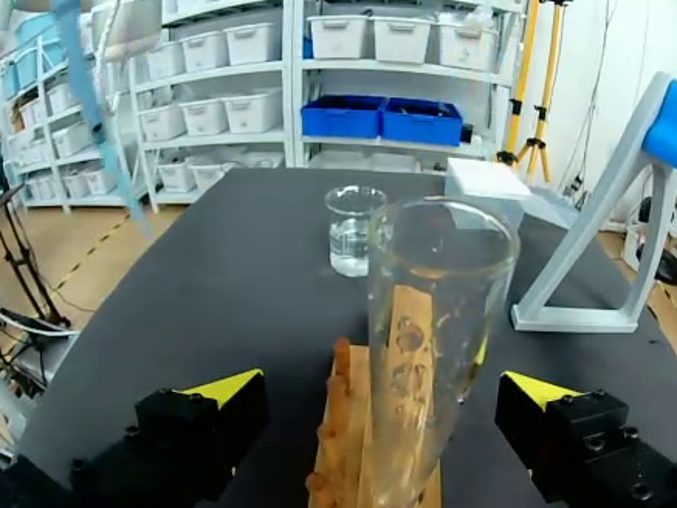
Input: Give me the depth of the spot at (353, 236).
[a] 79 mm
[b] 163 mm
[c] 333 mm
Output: c
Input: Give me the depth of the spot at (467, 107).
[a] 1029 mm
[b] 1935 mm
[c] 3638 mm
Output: b
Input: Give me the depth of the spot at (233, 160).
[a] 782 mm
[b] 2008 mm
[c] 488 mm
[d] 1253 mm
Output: b
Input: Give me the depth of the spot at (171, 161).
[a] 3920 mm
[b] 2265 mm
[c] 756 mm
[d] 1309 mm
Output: b
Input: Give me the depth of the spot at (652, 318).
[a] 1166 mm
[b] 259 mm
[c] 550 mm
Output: b
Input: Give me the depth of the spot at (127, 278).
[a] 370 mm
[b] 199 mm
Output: a
